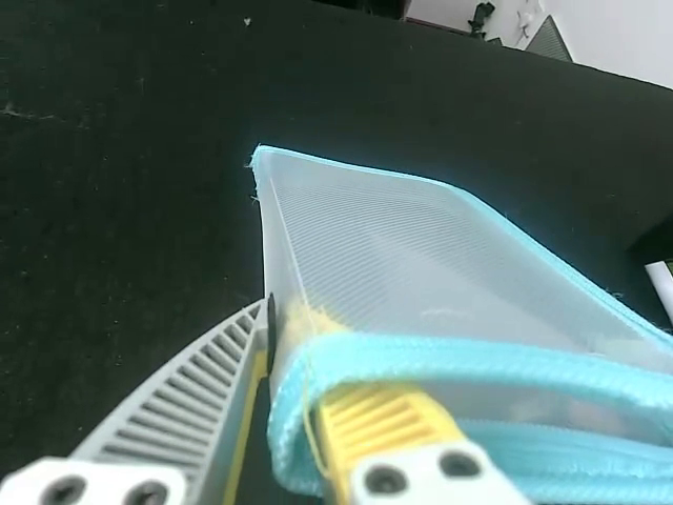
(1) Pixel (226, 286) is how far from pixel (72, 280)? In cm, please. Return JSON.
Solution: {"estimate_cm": 7.6}
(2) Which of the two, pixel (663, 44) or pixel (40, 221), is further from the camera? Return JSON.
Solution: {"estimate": "pixel (663, 44)"}
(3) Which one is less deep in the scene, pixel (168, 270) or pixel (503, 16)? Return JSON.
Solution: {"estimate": "pixel (168, 270)"}
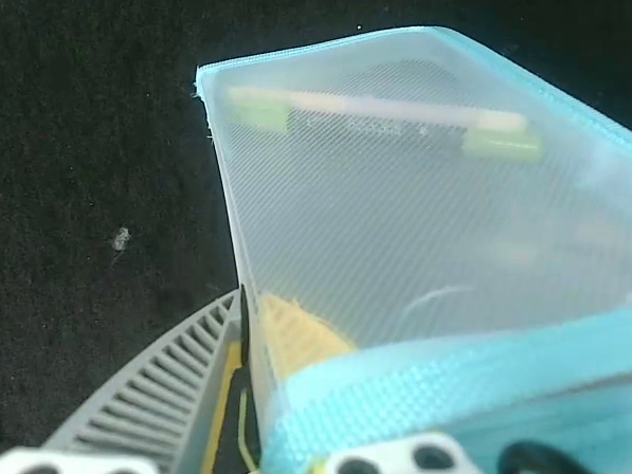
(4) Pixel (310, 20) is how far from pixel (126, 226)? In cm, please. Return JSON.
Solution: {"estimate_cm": 13.9}
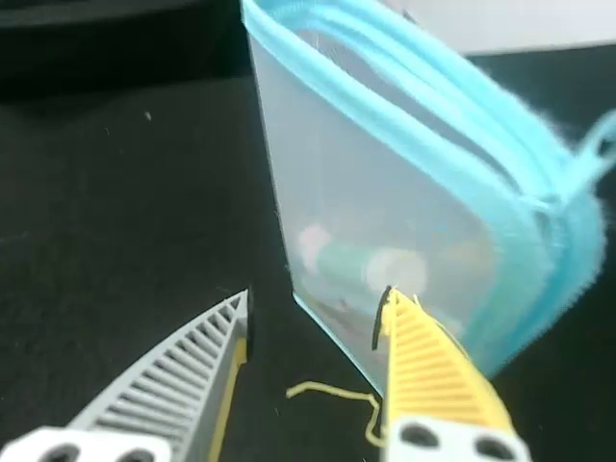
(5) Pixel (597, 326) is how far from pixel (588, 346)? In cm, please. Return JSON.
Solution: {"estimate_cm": 2.0}
